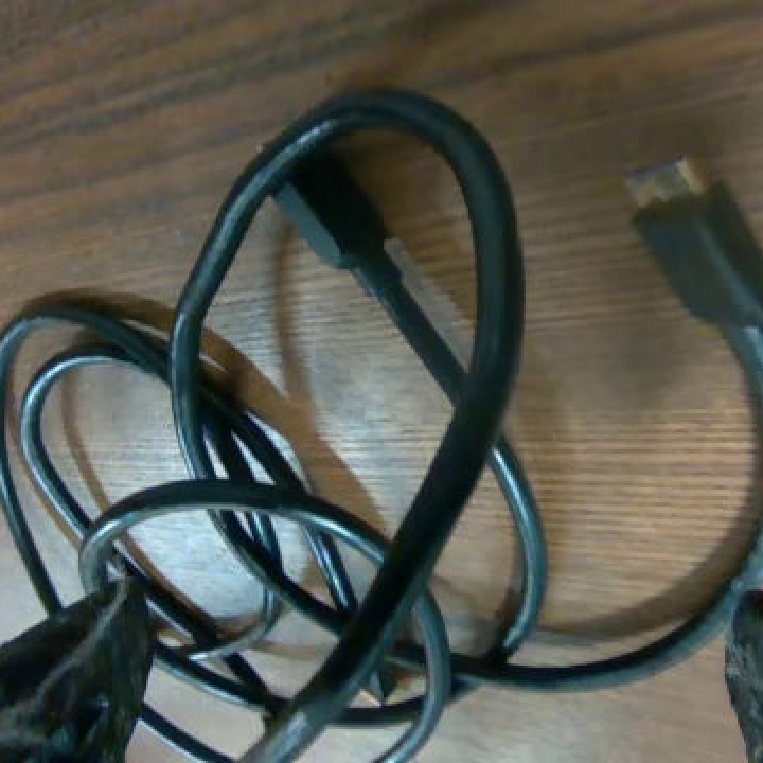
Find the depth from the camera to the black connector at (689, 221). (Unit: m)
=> about 0.096 m
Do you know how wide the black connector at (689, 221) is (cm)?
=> about 1.3 cm
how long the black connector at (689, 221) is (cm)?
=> about 2.7 cm
